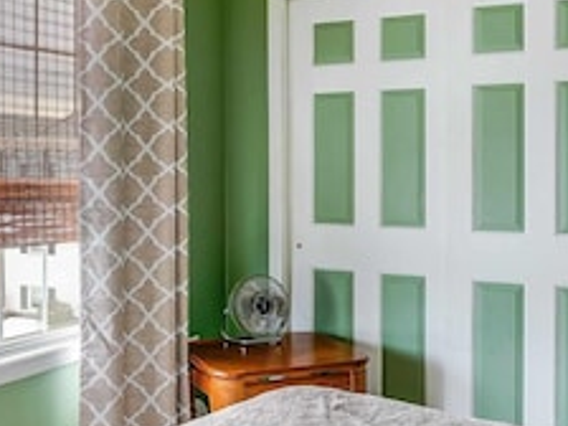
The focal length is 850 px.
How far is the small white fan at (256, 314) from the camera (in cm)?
354.3
